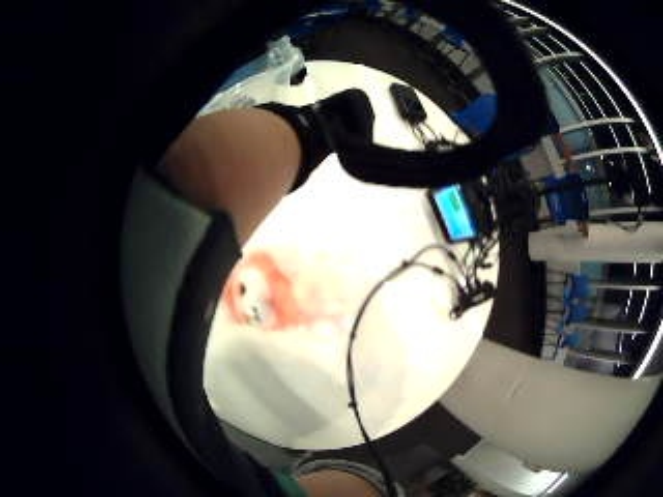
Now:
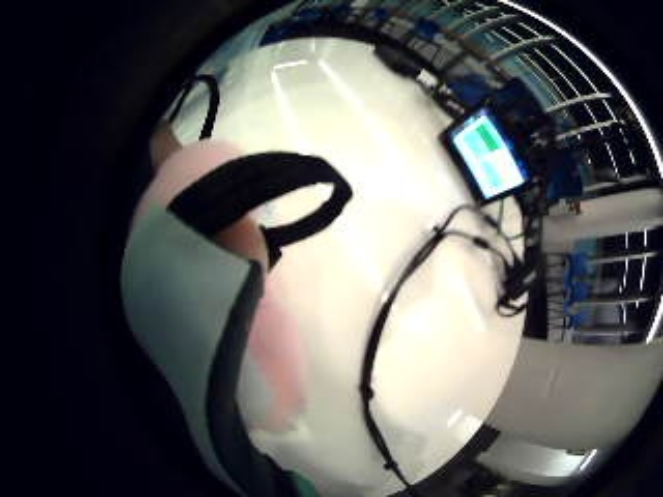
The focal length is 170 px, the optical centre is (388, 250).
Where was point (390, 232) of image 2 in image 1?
[375, 264]
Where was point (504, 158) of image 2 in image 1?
[462, 217]
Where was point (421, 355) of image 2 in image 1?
[385, 333]
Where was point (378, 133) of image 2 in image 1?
[377, 194]
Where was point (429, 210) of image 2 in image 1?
[403, 249]
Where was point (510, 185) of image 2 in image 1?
[466, 235]
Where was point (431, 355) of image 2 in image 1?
[392, 335]
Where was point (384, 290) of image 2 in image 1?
[367, 294]
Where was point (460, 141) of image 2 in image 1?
[438, 199]
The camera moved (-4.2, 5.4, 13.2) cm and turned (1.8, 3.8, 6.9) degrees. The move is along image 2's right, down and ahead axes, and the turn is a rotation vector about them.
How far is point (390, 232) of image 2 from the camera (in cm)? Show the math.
Same point in image 1: (375, 264)
Lens distortion: small
Without the rotation = (375, 264) rotated by (-1.8, -3.8, -6.9) degrees = (366, 272)
Shift in y = 272 - 232 = 40 px
Pixels from centre = 272 - 250 = 22 px
Depth = (focal length · move down - pixels from centre · move ahead) / shift = (170 · 5.4 - 22 · 13.2) / 40 = (918 - 290.4) / 40 = 627.6 / 40 = 15.7 cm
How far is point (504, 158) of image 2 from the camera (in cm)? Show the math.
Same point in image 1: (462, 217)
Lens distortion: too large to triangulate
Depth by eye ≈ 16.8 cm
